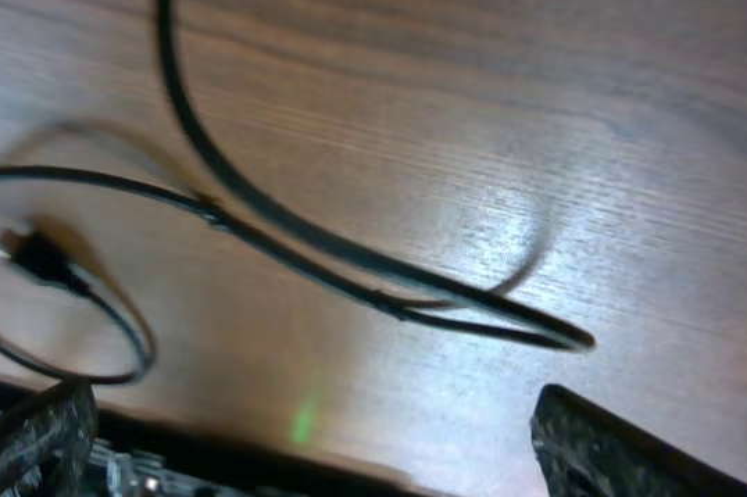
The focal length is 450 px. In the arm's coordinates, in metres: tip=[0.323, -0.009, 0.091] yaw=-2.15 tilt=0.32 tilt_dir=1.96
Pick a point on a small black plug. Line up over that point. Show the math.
Small black plug: pixel (31, 251)
Where the gripper would land: (369, 170)
Error right in the image ≈ -0.172 m
Error up in the image ≈ -0.065 m
Image right, in the arm's axes = (cos(yaw), sin(yaw)) = (cos(-2.15), sin(-2.15)) = (-0.547, -0.837)
Image up, in the arm's axes = (-sin(yaw), cos(yaw)) = (0.837, -0.547)
Move = error right · image right + error up · image up = -0.172 · (-0.547, -0.837) + (-0.065) · (0.837, -0.547) = (0.040, 0.180) m
Goal = tip + move = (0.323, -0.009) + (0.040, 0.180) = (0.363, 0.171) m
Distance to move = √(0.040² + 0.180²) = 0.184 m
Lined up to begin with (within 0.02 m)? 0.184 ≥ 0.02, so no
